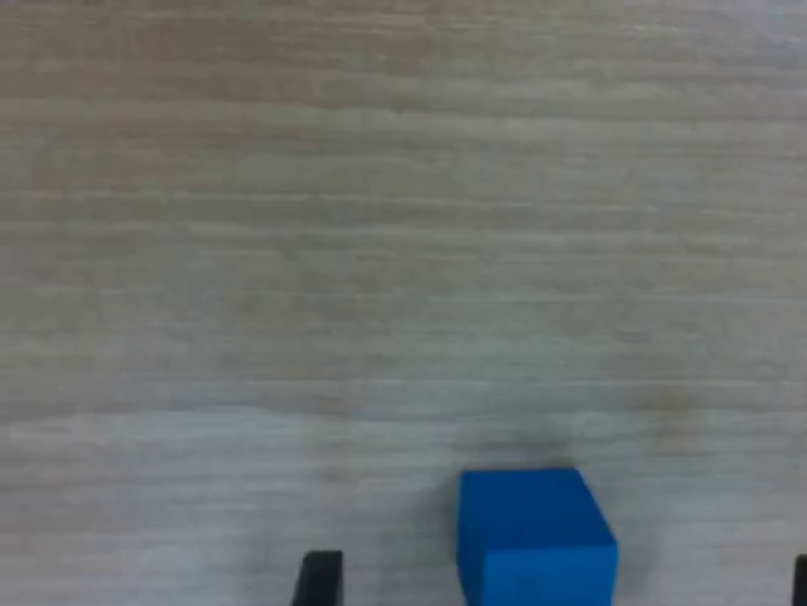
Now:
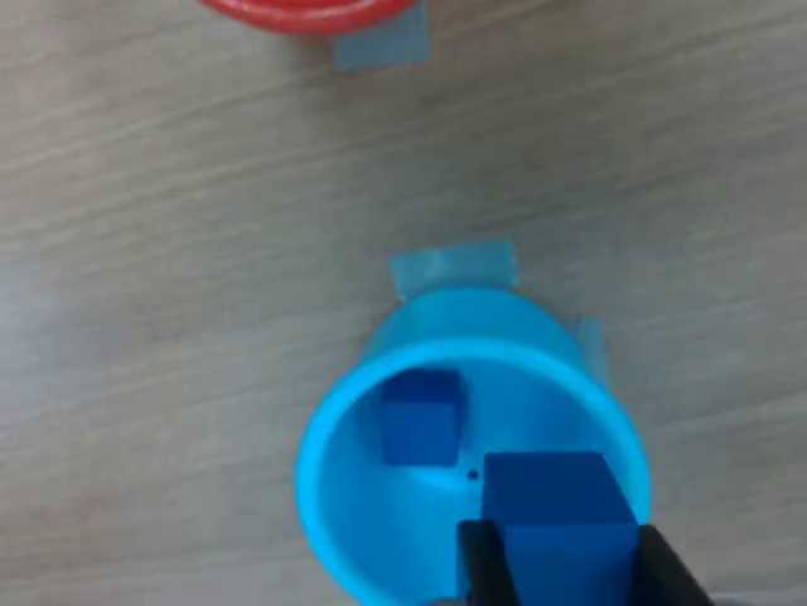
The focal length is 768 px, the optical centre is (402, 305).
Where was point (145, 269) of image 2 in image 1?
out of view
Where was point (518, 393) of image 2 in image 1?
out of view
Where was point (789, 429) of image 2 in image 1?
[63, 473]
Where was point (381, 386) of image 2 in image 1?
out of view
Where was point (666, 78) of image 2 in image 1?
out of view
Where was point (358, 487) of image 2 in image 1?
out of view
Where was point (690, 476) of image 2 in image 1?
out of view
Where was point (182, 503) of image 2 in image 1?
out of view
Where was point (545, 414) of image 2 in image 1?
out of view
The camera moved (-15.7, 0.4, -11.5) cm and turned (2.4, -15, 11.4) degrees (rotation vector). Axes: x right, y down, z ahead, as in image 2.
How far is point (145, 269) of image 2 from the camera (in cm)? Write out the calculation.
Match in image 1: out of view, so can't triangulate
Depth by eye ≈ 28.6 cm
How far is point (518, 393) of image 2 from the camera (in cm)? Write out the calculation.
Match in image 1: out of view, so can't triangulate
Depth by eye ≈ 27.9 cm
